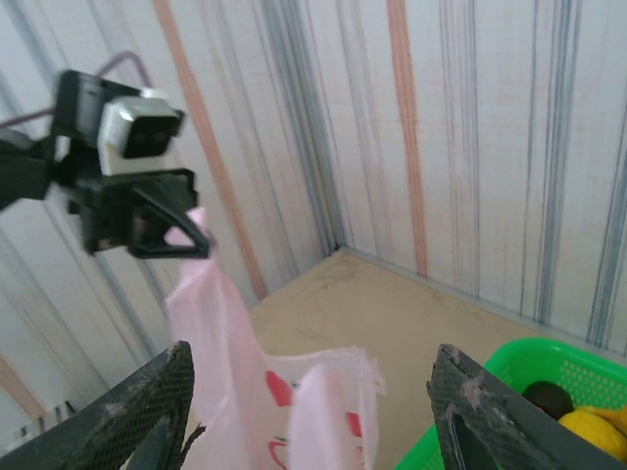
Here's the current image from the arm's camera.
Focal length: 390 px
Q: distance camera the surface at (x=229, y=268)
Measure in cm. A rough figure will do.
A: 94 cm or so.
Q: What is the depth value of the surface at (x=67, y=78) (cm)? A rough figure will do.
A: The camera is 33 cm from the surface at (x=67, y=78).
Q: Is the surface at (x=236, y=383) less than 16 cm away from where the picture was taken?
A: No.
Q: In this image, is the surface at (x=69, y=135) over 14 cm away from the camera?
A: Yes.
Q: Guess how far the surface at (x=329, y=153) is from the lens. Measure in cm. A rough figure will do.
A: Its depth is about 98 cm.
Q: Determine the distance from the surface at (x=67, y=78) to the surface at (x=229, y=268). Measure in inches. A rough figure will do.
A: They're about 26 in apart.
